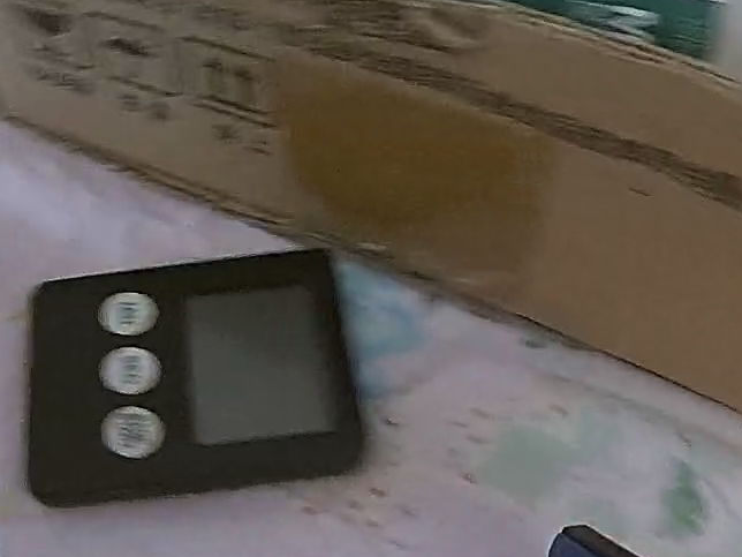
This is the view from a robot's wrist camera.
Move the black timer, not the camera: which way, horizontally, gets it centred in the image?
right
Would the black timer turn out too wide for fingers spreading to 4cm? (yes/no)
yes
